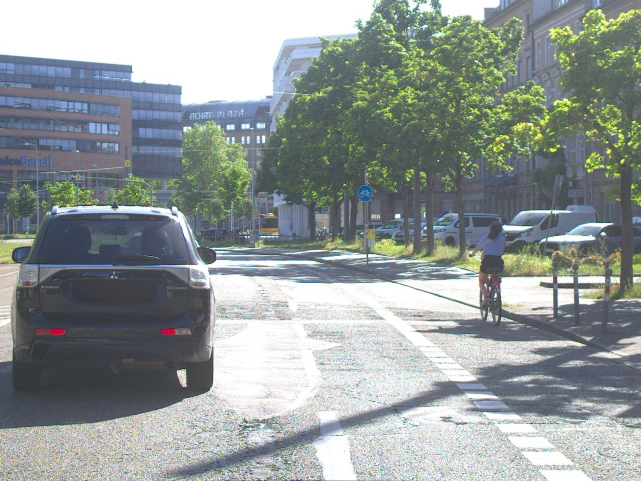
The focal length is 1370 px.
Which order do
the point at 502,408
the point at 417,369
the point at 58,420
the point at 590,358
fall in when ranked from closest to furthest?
the point at 58,420 < the point at 502,408 < the point at 417,369 < the point at 590,358

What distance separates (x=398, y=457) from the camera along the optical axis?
9044 millimetres

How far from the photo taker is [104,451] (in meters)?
9.22

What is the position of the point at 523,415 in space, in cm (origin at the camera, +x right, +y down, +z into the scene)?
(166, 142, 1123)

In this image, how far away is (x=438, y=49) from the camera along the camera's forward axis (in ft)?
185

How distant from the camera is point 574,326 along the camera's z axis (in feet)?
67.5

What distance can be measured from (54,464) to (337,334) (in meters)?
11.4

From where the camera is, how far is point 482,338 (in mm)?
19395

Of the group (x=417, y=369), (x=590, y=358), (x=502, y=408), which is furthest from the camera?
(x=590, y=358)

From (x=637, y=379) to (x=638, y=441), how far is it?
458 cm

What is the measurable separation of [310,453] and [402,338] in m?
9.92

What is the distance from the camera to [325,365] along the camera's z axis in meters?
15.3

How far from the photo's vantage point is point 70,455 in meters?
9.03

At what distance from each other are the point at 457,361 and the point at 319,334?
13.5ft

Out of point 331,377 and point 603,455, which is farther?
point 331,377

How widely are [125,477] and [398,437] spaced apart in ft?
7.81

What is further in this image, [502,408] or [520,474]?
[502,408]

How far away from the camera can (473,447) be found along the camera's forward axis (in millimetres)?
9421

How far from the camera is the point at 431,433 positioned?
10241 millimetres

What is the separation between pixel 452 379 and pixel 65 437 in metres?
5.05

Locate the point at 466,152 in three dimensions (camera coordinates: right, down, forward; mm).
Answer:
(5123, -3063, 48125)

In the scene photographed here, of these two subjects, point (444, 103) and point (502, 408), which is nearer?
point (502, 408)

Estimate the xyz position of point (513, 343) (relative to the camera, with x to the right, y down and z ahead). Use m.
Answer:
(2.60, 1.38, 18.56)
